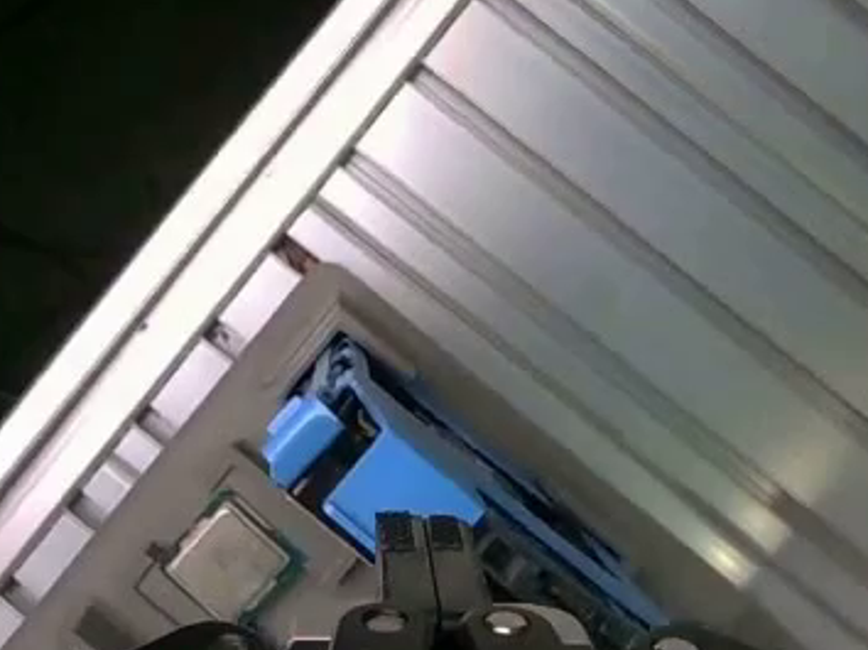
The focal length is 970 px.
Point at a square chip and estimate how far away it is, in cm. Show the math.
Location: (229, 553)
Edge pixels: (194, 597), (267, 525)
Span in the image = √((267 - 194)² + (597 - 525)²) = 103 px
Actual span ≈ 3.5 cm
Depth = focal length · actual span / span in the image = 970 · 3.5 / 103 = 33.0 cm
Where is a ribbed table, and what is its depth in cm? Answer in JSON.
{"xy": [844, 79], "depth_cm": 35.8}
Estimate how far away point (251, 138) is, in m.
0.356
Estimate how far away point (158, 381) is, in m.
0.353
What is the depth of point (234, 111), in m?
1.195
